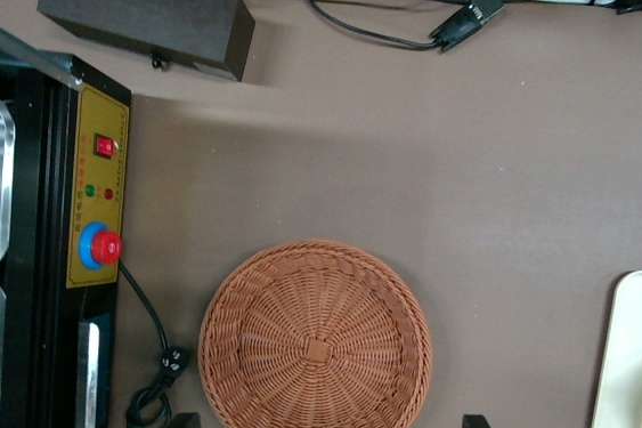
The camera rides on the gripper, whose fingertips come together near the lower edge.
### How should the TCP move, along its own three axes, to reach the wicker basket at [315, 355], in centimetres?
left by 5.5 cm / down by 11.8 cm / forward by 40.9 cm

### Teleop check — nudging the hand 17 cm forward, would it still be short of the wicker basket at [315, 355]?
yes

